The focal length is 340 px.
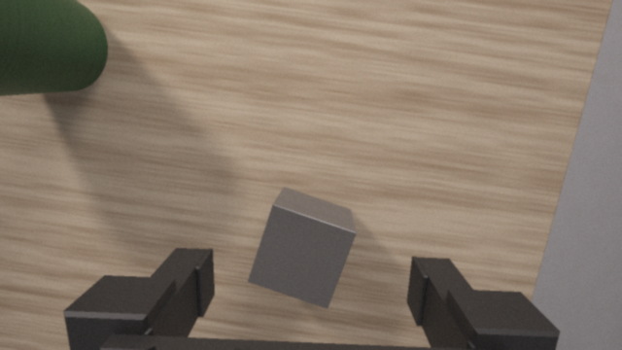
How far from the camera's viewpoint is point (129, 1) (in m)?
0.206

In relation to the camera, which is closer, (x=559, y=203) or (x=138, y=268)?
(x=138, y=268)

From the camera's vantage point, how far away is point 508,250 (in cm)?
21.9

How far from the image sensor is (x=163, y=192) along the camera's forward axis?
0.737ft

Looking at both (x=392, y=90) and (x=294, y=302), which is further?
(x=294, y=302)

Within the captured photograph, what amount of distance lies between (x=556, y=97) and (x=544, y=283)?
1044 millimetres

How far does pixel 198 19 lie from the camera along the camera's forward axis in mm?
205

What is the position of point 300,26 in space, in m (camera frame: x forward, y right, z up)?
(0.203, -0.006, 0.090)

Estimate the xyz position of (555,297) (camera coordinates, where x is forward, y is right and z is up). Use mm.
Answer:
(1012, 737, -371)

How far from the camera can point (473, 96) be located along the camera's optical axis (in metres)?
0.205

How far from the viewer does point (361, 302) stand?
231 millimetres

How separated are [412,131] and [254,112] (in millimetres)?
100

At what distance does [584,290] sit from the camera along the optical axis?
1004 mm

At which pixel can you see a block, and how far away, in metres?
(303, 247), 0.177 metres

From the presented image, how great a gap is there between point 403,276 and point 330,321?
0.060m

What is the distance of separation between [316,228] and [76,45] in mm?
161

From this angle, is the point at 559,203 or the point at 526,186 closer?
the point at 526,186

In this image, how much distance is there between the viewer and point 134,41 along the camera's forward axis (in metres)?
0.209
